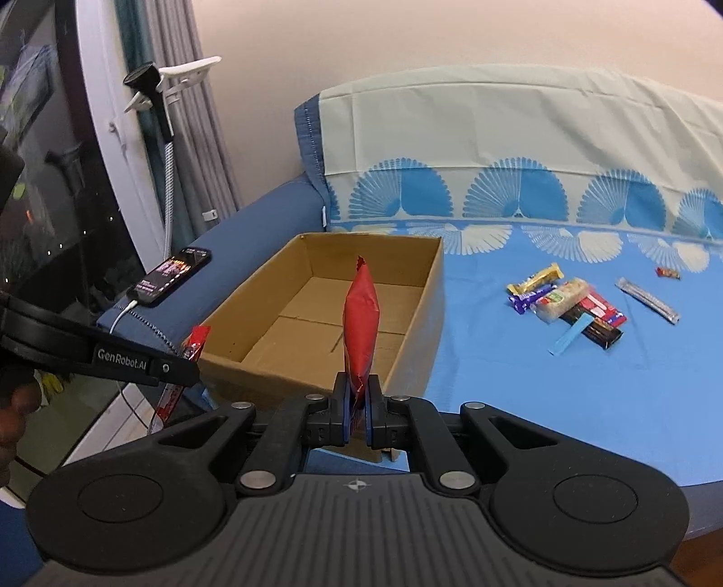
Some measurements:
camera depth of the red snack packet at <360, 325>: 13.8 cm
the point at <535, 251> distance from viewpoint: 68.7 cm
depth of the point at <274, 231>: 68.9 cm
the point at <225, 152> vs the point at <547, 92> depth delta: 52.5 cm
viewer distance to the point at <206, 368>: 39.4 cm
camera depth of the point at <190, 112>: 91.5 cm
